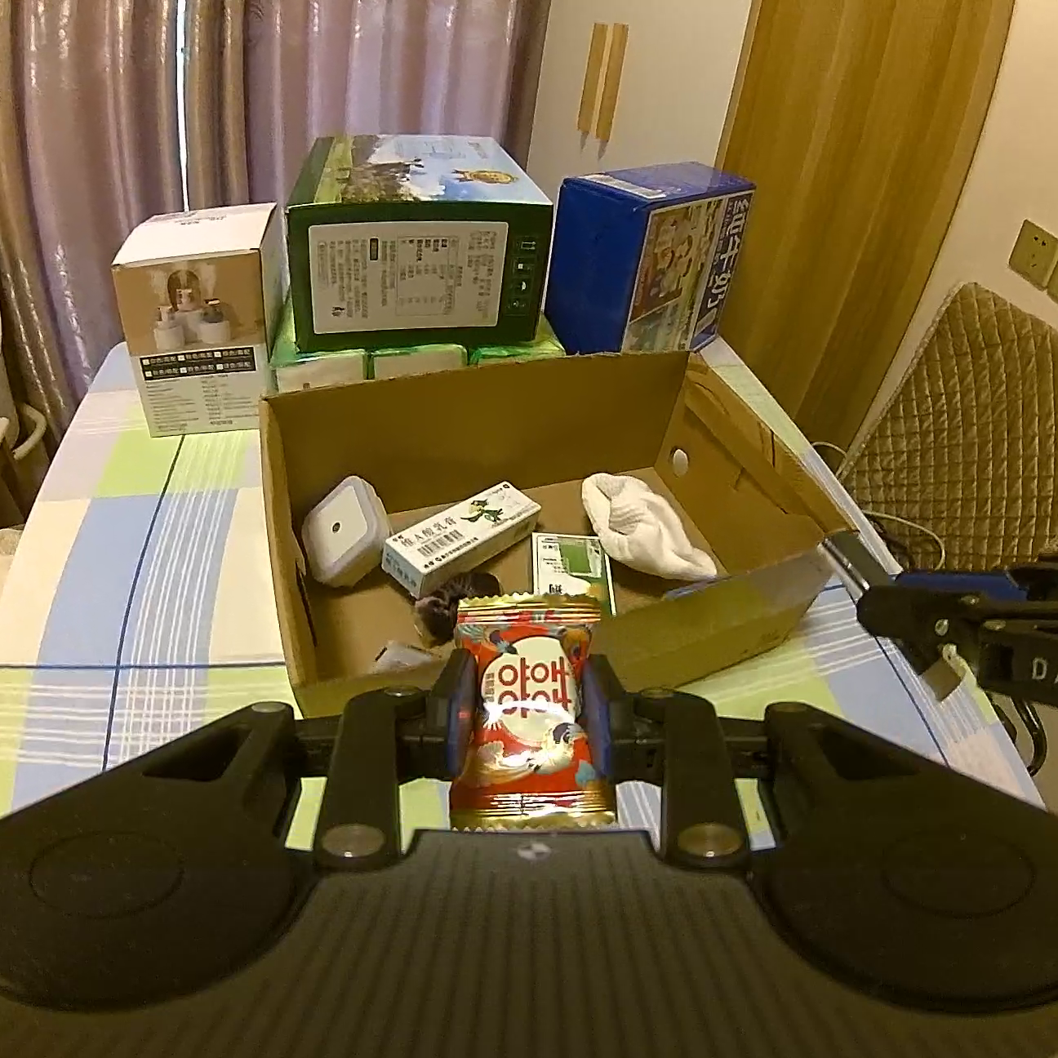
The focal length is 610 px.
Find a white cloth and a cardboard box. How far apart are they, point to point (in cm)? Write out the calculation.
White cloth: pixel (637, 525), depth ≈ 42.2 cm
Cardboard box: pixel (197, 277), depth ≈ 40.9 cm
Offset in the image plane ≈ 39.7 cm
Depth offset = 42.2 − 40.9 = 1.3 cm
Distance = √(offset in the image plane² + depth offset²) = √(39.7² + 1.3²) = 39.7 cm
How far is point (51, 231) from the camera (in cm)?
100.6
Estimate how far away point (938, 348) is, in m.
0.81
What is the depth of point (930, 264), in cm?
84.0
